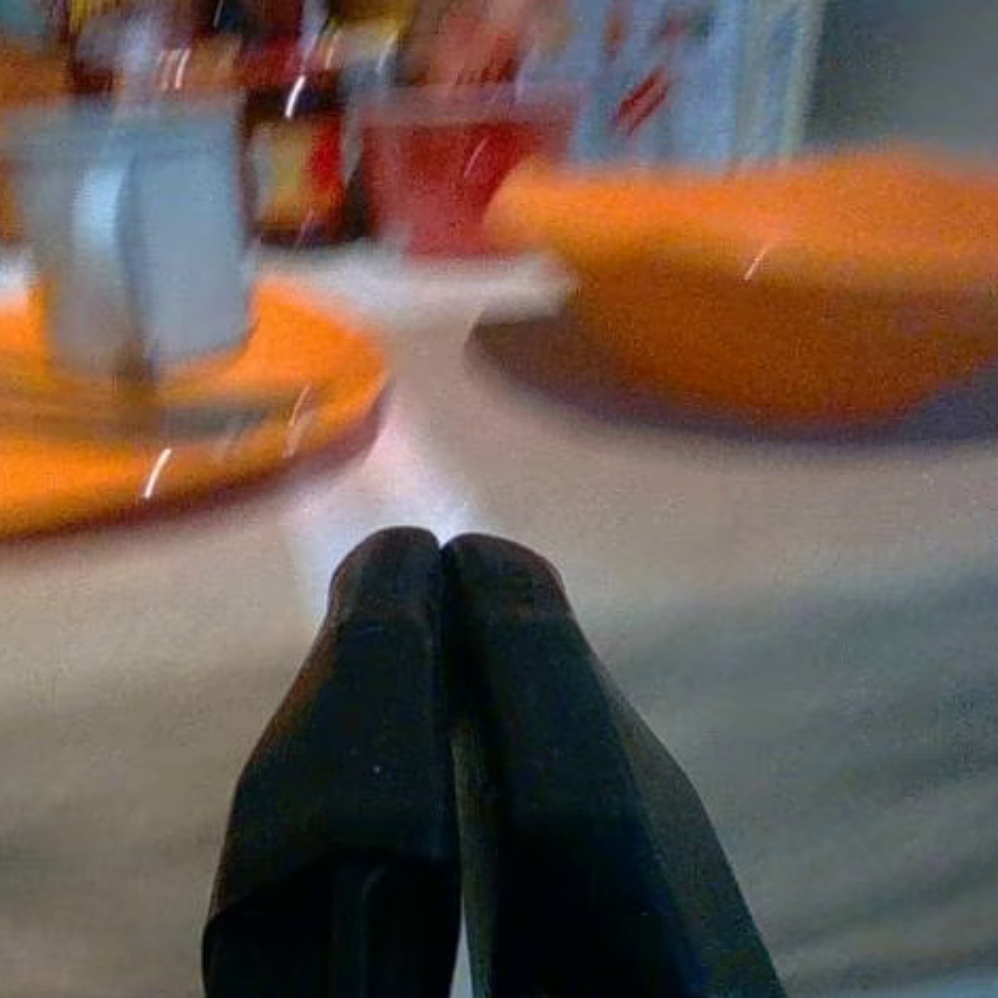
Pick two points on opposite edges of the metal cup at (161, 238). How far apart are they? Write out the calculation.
Physical size ≈ 7.2 cm
Opposite edges: (33, 245), (244, 235)
Apparent size = √((244 − 33)² + (245 − 235)²) = 211 px
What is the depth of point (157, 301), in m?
0.289
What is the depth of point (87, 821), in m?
0.172
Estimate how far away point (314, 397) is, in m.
0.242
